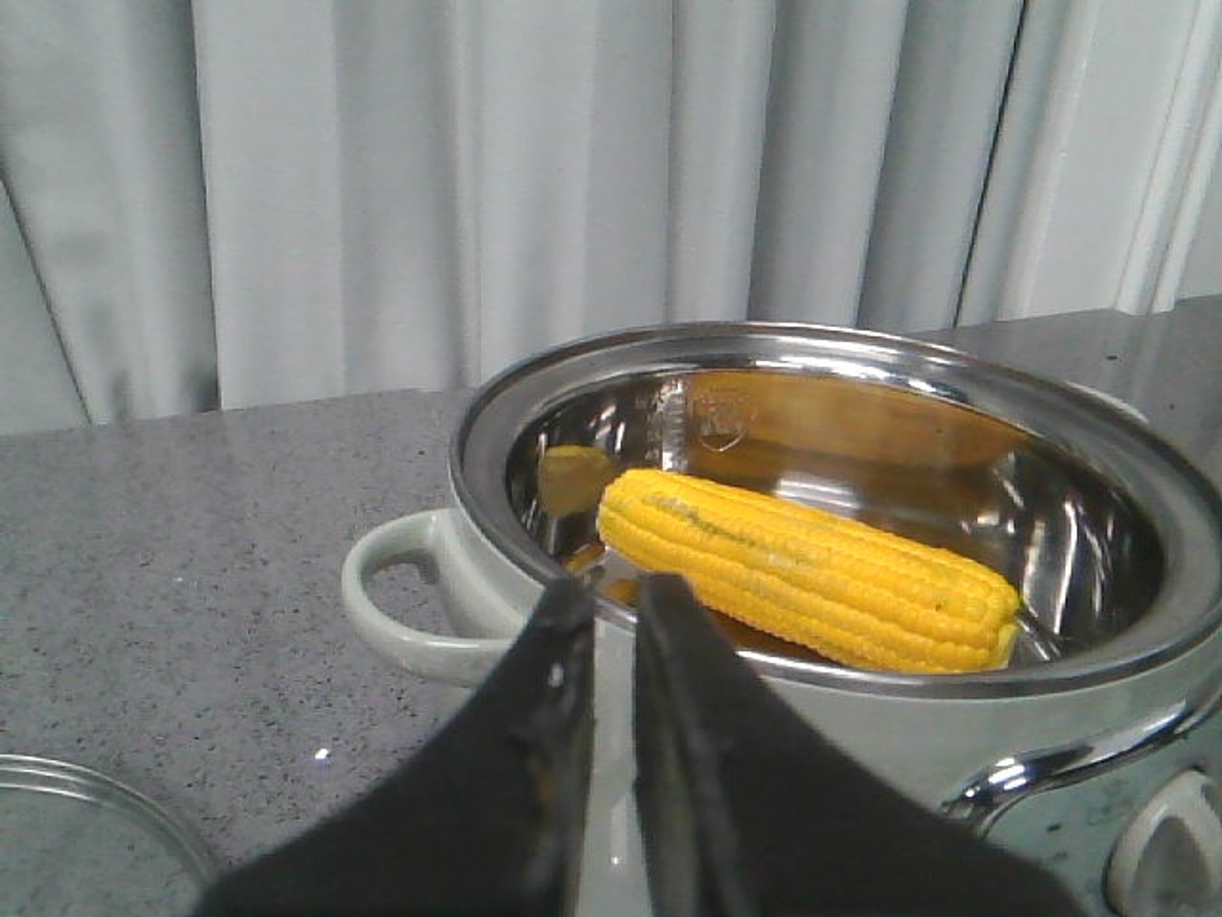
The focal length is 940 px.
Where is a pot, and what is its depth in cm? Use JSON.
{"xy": [1012, 469], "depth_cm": 36.4}
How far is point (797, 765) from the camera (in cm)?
7.5
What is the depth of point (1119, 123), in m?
0.837
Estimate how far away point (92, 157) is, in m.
0.546
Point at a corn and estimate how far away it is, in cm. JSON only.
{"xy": [850, 591], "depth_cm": 31.3}
